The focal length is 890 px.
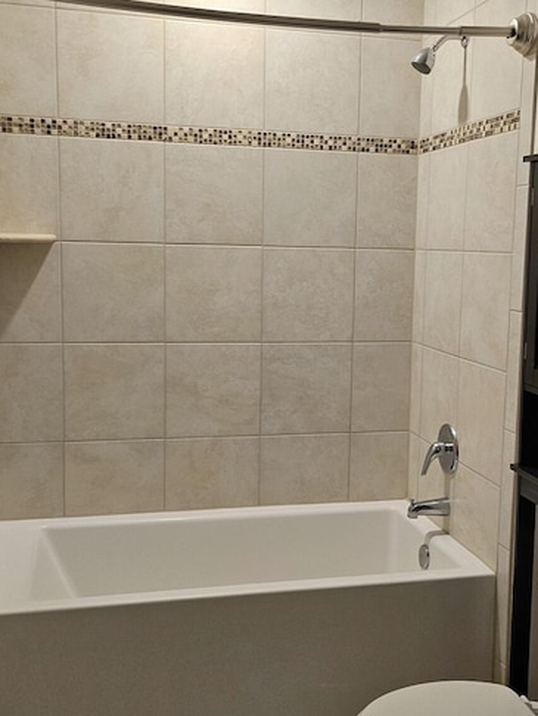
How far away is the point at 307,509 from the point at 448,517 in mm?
560

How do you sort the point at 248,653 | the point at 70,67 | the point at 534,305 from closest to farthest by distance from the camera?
the point at 534,305 → the point at 248,653 → the point at 70,67

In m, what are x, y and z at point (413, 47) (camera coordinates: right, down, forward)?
(0.53, -1.12, 3.22)

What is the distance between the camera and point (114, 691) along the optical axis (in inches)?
97.8

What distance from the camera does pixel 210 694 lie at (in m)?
2.54

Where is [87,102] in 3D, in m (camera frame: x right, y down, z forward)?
(-0.60, -0.86, 3.05)

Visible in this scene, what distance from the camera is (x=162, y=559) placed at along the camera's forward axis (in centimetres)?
318

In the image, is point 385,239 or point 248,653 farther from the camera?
point 385,239

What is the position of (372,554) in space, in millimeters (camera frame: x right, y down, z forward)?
(388, 739, 3324)

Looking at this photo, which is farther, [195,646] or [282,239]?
[282,239]

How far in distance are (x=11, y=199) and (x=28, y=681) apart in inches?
60.2

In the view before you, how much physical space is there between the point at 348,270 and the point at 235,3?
3.29 ft

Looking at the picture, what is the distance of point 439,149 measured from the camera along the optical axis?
3.09 metres

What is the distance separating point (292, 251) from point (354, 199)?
30 cm

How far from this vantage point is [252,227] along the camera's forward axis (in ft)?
10.5

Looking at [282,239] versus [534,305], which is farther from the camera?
[282,239]

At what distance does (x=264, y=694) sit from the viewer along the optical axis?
2575 mm

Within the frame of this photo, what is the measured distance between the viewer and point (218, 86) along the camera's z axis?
3136 mm

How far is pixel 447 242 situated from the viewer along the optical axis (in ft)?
9.94

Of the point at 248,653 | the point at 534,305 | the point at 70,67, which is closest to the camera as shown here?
the point at 534,305

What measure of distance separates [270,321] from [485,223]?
900mm

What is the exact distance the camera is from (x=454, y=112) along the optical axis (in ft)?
9.74

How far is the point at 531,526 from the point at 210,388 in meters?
1.28
